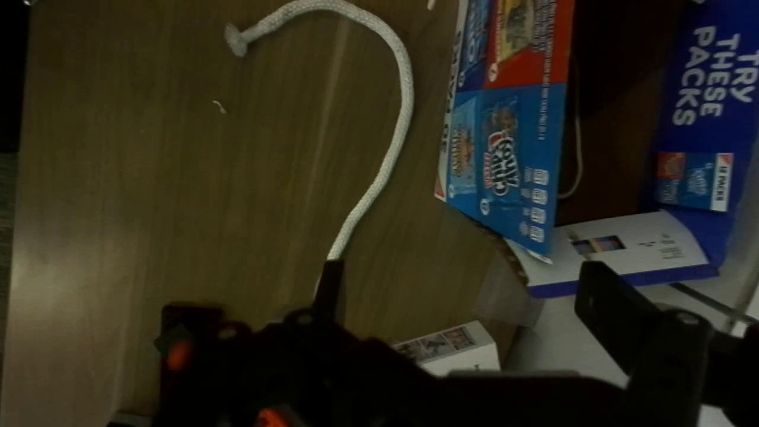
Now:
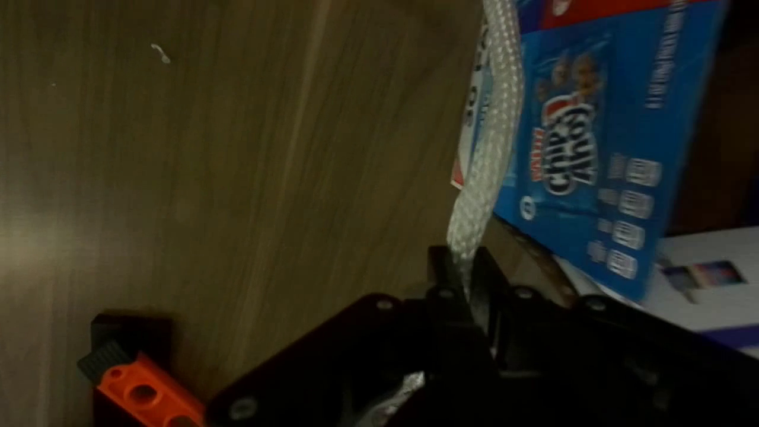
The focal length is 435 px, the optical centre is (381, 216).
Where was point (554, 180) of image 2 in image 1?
[497, 186]
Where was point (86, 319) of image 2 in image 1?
[157, 309]
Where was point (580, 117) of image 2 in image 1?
[507, 145]
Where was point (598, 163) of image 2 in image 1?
[519, 173]
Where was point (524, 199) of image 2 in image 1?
[482, 201]
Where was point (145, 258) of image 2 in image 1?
[203, 259]
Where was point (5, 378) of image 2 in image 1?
[90, 359]
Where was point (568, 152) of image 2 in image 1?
[503, 167]
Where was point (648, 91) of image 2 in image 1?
[538, 130]
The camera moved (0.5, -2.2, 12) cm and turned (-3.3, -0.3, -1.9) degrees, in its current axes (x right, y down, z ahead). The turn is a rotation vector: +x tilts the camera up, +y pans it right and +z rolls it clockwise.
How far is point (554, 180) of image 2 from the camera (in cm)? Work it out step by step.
In image 1: (497, 186)
Lens distortion: small
Corrected for the turn = (497, 186) rotated by (3.3, 0.3, 1.9) degrees = (501, 165)
Parallax in x = 501 - 554 = -53 px
Pixels from centre = 501 - 381 = 120 px
Depth = (focal length * move right - pixels from centre * move ahead) / parallax = (435 * 0.5 - 120 * 12) / (-53) = (217.5 - 1440) / (-53) = -1222.5 / (-53) = 23.1 cm
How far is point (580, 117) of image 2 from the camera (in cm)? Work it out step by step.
In image 1: (507, 145)
Lens distortion: small
Corrected for the turn = (507, 145) rotated by (3.3, 0.3, 1.9) degrees = (514, 123)
Parallax in x = 514 - 580 = -66 px
Pixels from centre = 514 - 381 = 133 px
Depth = (focal length * move right - pixels from centre * move ahead) / parallax = (435 * 0.5 - 133 * 12) / (-66) = (217.5 - 1596) / (-66) = -1378.5 / (-66) = 20.9 cm
